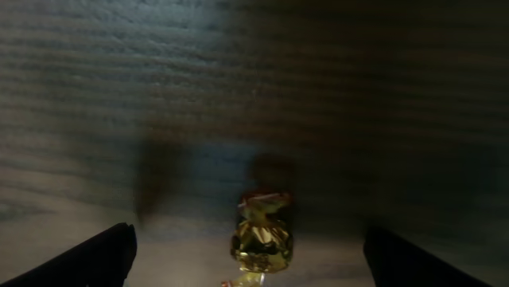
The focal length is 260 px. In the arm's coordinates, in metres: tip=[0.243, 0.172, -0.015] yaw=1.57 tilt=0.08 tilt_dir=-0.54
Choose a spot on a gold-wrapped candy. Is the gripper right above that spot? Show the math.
Gold-wrapped candy: pixel (262, 239)
Spot straight below the gripper: (253, 226)
Error right in the image ≈ 0.003 m
Error up in the image ≈ 0.006 m, ignoring height (the point only appears below the landing spot because of the viewpoint)
Image right, in the arm's axes = (cos(yaw), sin(yaw)) = (cos(1.57), sin(1.57)) = (0.001, 1.000)
Image up, in the arm's axes = (-sin(yaw), cos(yaw)) = (-1.000, 0.001)
Move = error right × image right + error up × image up = 0.003 × (0.001, 1.000) + 0.006 × (-1.000, 0.001) = (-0.006, 0.003) m
Goal = tip + move = (0.243, 0.172) + (-0.006, 0.003) = (0.237, 0.175) m
Length of the move = √((-0.006)² + 0.003²) = 0.007 m
Lined up (within 0.02 m)? 0.007 < 0.02, so yes
